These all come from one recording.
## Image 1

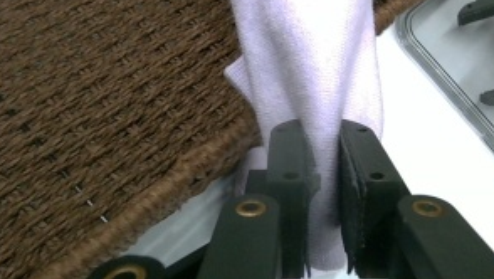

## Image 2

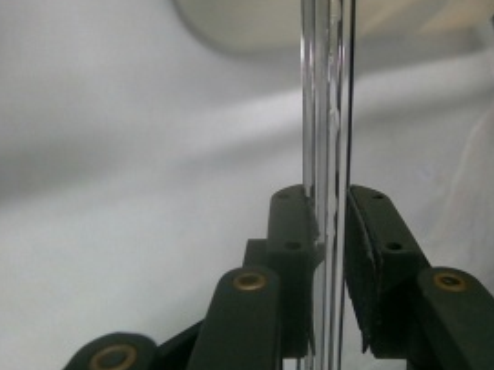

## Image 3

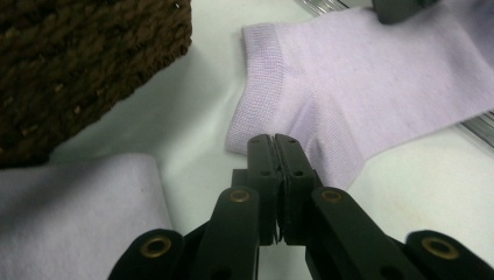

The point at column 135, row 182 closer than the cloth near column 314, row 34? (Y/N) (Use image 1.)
N
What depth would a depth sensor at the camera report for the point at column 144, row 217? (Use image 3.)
87 millimeters
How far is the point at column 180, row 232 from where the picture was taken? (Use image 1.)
232 millimeters
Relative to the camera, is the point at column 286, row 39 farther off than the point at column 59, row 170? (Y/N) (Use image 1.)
N
